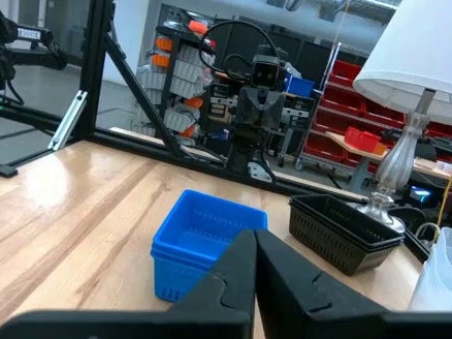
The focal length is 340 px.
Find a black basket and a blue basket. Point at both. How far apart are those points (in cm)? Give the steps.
Black basket: pixel (344, 235), depth ~ 47.4 cm
Blue basket: pixel (205, 220), depth ~ 44.8 cm
Difference across the image ~ 19.7 cm
Depth difference = 47.4 - 44.8 = 2.6 cm
Total distance = sqrt(difference across the image**2 + depth difference**2) = sqrt(19.7**2 + 2.6**2) = 19.9 cm
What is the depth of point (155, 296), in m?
0.34
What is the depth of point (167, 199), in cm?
57.1
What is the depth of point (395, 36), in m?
0.54
